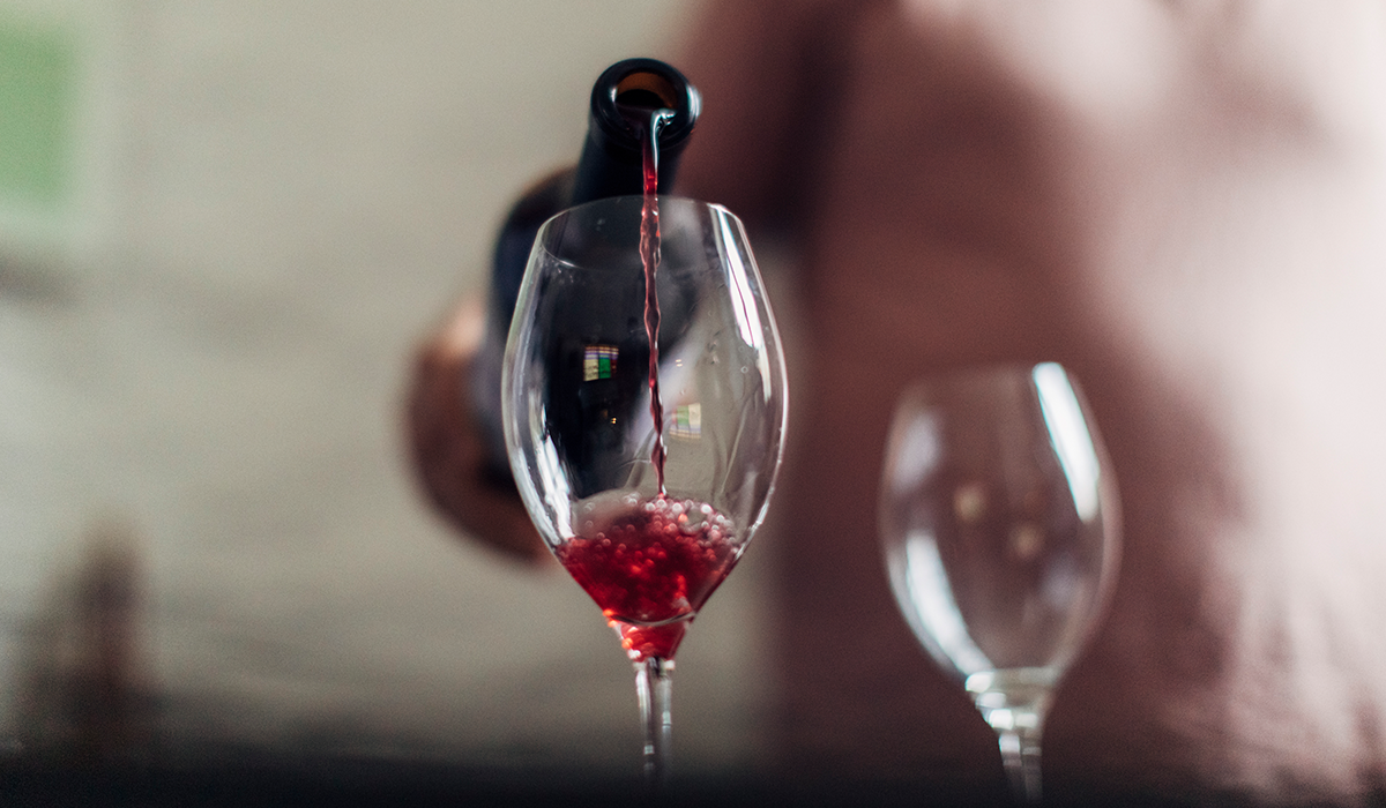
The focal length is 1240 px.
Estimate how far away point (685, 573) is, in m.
0.398
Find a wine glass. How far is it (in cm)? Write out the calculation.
Pixel: (626, 447)
Edge pixels: (639, 197), (656, 787)
Apparent span = sqrt((656 - 639)^2 + (787 - 197)^2) = 590 px
Physical span: about 18.6 cm
Depth = focal length * physical span / apparent span = 1240 * 18.6 / 590 = 39.1 cm
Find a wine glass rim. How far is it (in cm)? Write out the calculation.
Pixel: (638, 202)
Edge pixels: (545, 219), (739, 216)
Apparent span = sqrt((739 - 545)^2 + (219 - 216)^2) = 194 px
Physical span: about 6.1 cm
Depth = focal length * physical span / apparent span = 1240 * 6.1 / 194 = 39.0 cm
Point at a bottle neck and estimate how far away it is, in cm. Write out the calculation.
Pixel: (631, 126)
Edge pixels: (580, 204), (670, 67)
Apparent span = sqrt((670 - 580)^2 + (204 - 67)^2) = 164 px
Physical span: about 5.0 cm
Depth = focal length * physical span / apparent span = 1240 * 5.0 / 164 = 37.8 cm
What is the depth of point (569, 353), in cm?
38.2
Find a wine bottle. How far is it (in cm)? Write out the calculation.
Pixel: (578, 187)
Edge pixels: (486, 470), (661, 62)
Apparent span = sqrt((661 - 486)^2 + (470 - 62)^2) = 444 px
Physical span: about 14.5 cm
Depth = focal length * physical span / apparent span = 1240 * 14.5 / 444 = 40.5 cm
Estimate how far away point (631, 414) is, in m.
0.380
